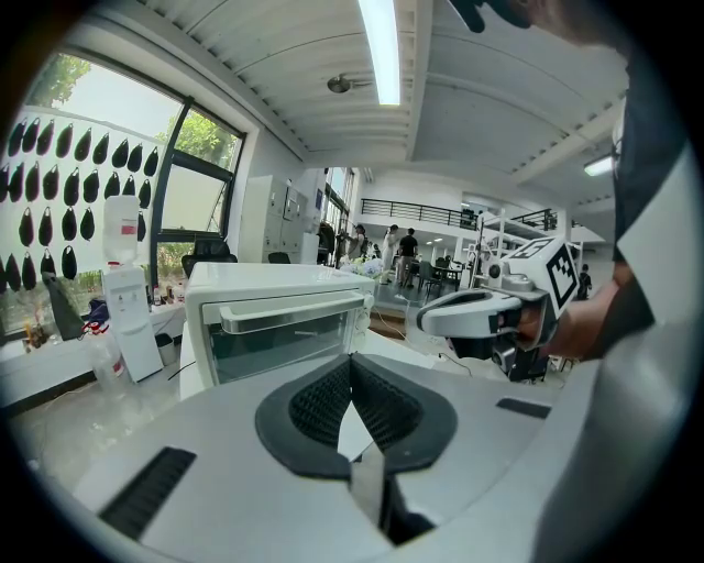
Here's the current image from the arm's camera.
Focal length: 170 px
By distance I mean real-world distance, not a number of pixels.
[request] Judging from the image, how far is the point at (270, 235) from the point at (303, 339)? Reply in plain English.
[reply] Looks like 1.80 metres.
[request] Determine whether the point at (417, 170) is positioned at a distance of less than 4 metres from the camera. True or false?
[reply] true
[request] Along the viewing direction, how far away is the point at (234, 225)? Reply in plain English.
[reply] It's about 1.82 metres away.
[request] How far is the point at (359, 157) from me, looking through this camera? Reply in plain English.
[reply] Somewhere near 2.51 metres.
[request] Which is farther from the spot the photo was taken from, the point at (497, 309) or the point at (270, 235)? Reply in plain English.
[reply] Looks like the point at (270, 235).
[request] Please report the distance between the lens and the point at (303, 339). Reply in plain English.
[reply] Roughly 0.37 metres.
[request] Give the 3D distance separating the point at (497, 309) and the point at (234, 225). Reply in plain English.
[reply] Just about 2.44 metres.
[request] The point at (230, 275) — depth? Reply in plain English.
[reply] Maybe 0.28 metres.
